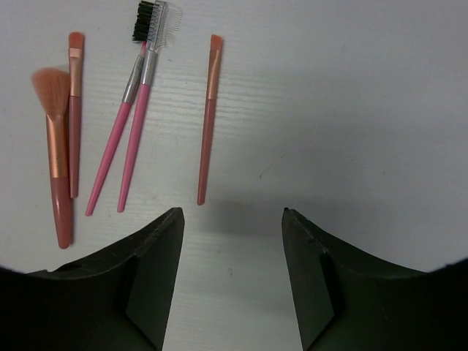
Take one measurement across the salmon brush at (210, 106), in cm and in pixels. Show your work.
Physical size: about 10.3 cm
Edges: (202, 204), (217, 36)
Apparent size = sqrt((217 - 202)^2 + (204 - 36)^2) = 169 px
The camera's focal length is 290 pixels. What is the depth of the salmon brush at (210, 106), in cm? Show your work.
Depth = focal length * physical size / apparent size = 290 * 10.3 / 169 = 17.7 cm
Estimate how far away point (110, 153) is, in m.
0.18
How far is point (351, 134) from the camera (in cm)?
17.3
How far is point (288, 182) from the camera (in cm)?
18.0
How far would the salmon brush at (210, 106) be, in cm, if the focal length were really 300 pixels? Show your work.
Depth = focal length * physical size / apparent size = 300 * 10.3 / 169 = 18.3 cm
